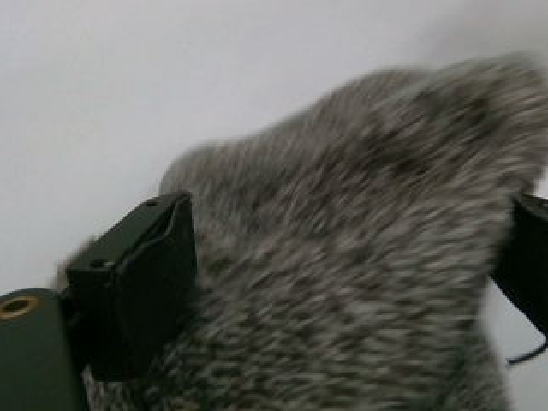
[request] the depth at point column 9, row 105? Don't use digits.
[reply] Twenty centimetres
[request] how far apart the grey knitted sock seen at column 346, row 283 and point column 48, row 237
Don't use digits.
[reply] Thirteen centimetres
[request] Give me the range from the camera to the grey knitted sock seen at column 346, row 283. Don't use digits.
[reply] Nine centimetres
